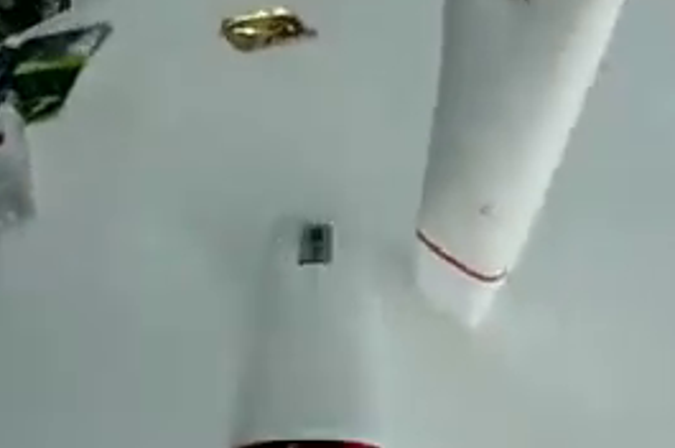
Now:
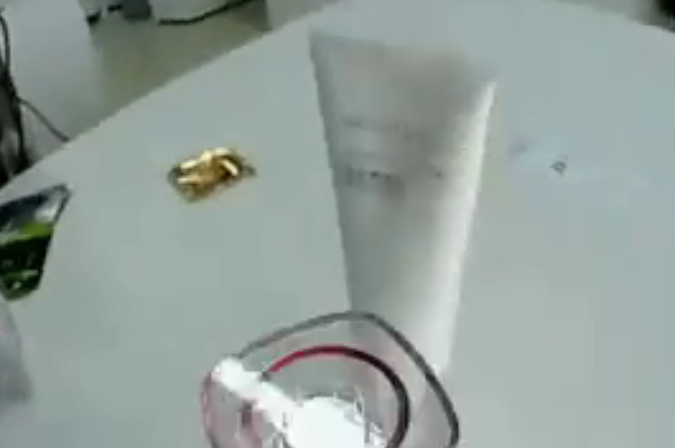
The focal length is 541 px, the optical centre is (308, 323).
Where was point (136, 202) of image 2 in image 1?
[181, 47]
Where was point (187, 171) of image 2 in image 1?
[241, 24]
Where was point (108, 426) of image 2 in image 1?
[111, 255]
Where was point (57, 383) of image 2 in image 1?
[61, 206]
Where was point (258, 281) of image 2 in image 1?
[306, 131]
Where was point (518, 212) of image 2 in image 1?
[589, 125]
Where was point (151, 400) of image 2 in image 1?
[166, 233]
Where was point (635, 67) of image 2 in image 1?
out of view
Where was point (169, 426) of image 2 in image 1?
[182, 262]
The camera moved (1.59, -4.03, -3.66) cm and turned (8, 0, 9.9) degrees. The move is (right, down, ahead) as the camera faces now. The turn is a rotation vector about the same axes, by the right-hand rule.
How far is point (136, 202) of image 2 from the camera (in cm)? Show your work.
Match in image 1: (181, 47)
Lens distortion: too large to triangulate
Estimated depth ≈ 44.5 cm
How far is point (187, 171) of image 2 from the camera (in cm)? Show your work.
Match in image 1: (241, 24)
Lens distortion: too large to triangulate
Estimated depth ≈ 46.5 cm
